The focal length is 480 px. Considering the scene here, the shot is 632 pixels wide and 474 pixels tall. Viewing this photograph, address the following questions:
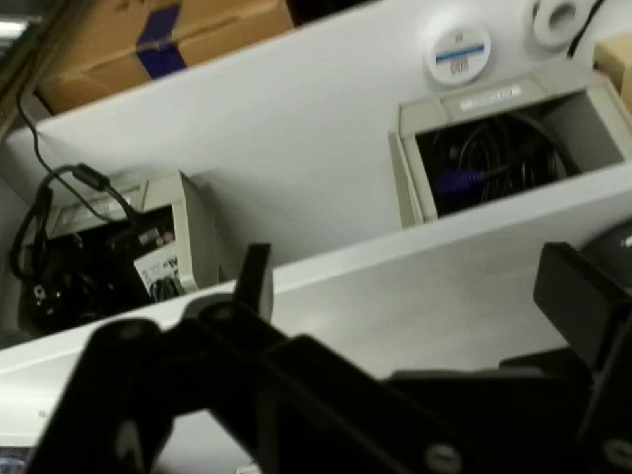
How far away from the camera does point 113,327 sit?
10.5 centimetres

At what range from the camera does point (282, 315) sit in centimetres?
27.9

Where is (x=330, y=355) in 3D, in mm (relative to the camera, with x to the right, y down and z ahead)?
(3, 22, 91)

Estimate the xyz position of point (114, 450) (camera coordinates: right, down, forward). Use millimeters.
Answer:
(-31, 33, 75)

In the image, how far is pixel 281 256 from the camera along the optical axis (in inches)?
27.37

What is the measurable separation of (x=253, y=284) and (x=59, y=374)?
23.4 centimetres

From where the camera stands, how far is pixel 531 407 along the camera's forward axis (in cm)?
8.5

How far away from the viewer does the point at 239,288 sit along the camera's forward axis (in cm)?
12.6

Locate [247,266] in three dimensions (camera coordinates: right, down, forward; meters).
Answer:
(-0.020, 0.009, 0.139)

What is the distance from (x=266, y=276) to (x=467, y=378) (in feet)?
0.204

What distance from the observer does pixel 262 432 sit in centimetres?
10.0

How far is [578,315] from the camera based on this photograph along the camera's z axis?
5.34 inches

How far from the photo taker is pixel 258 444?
0.336ft

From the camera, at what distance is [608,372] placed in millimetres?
85
